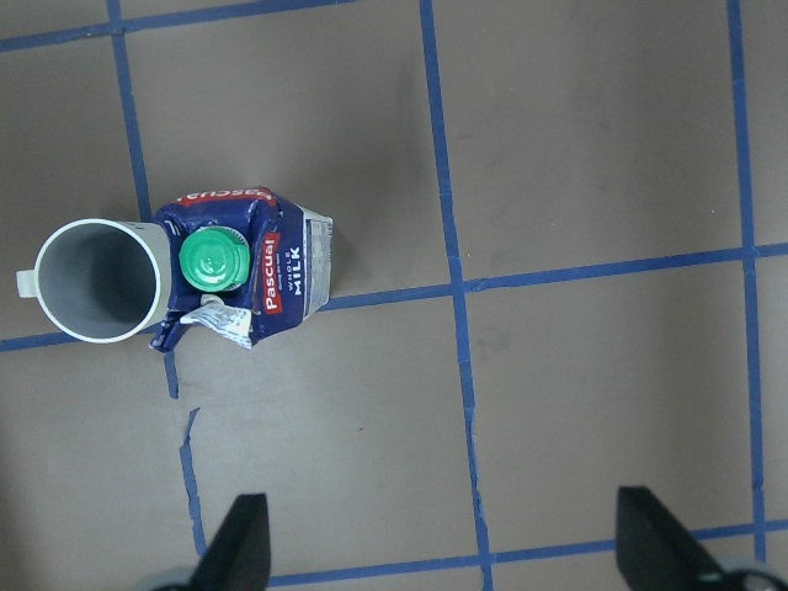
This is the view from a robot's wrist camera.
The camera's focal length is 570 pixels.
The alignment correction needed for the milk in the gripper's frame is 0.100 m to the left and 0.056 m up.
You point straight at the cup after moving 0.247 m to the left and 0.036 m up.
The remaining forward travel before the fingers are even with the cup is 0.293 m.
The forward offset of the milk from the gripper's fingertips along the gripper's pointing direction is 0.180 m.
